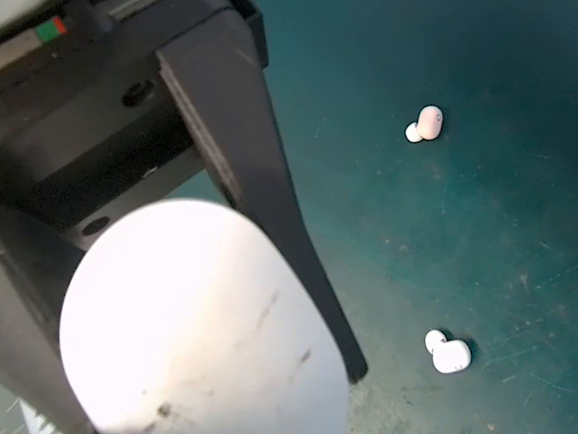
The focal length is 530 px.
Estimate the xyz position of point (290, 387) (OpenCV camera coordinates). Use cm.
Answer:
(0.1, 2.6, 9.7)

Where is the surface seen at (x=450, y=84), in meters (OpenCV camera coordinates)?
(0.115, -0.088, 0.356)

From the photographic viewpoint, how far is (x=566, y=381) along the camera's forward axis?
0.29 meters

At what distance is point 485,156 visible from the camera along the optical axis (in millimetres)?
334

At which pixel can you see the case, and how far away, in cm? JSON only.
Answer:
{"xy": [204, 387], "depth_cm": 9.4}

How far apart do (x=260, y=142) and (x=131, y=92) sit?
0.03 metres

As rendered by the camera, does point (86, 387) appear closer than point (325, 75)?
Yes

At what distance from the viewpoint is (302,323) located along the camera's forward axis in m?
0.10

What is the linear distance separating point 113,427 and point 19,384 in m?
0.02

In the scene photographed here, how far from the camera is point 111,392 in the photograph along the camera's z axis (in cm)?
9.3

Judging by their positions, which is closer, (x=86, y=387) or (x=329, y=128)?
(x=86, y=387)

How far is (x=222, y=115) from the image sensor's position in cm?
11.2

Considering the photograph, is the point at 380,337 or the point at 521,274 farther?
the point at 380,337

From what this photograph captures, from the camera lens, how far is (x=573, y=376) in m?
0.29

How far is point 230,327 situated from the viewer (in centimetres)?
9.4

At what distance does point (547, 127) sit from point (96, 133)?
289 mm

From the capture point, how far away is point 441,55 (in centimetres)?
36.4
